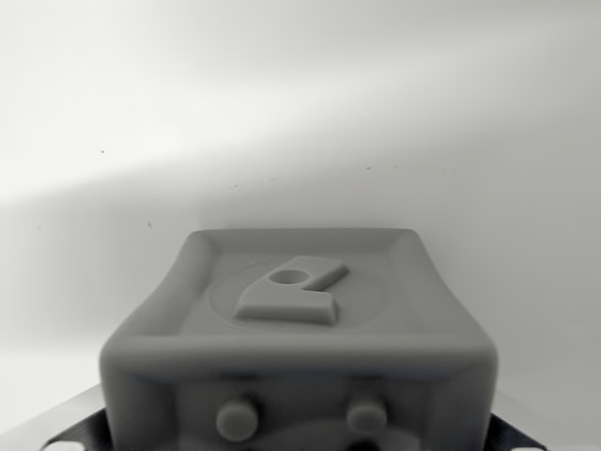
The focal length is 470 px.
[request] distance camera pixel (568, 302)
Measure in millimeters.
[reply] That's 125 mm.
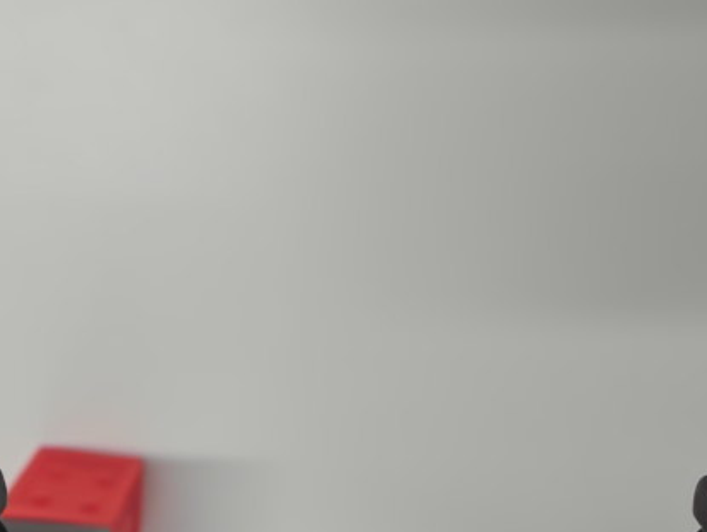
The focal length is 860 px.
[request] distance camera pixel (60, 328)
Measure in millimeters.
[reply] That's 432 mm.
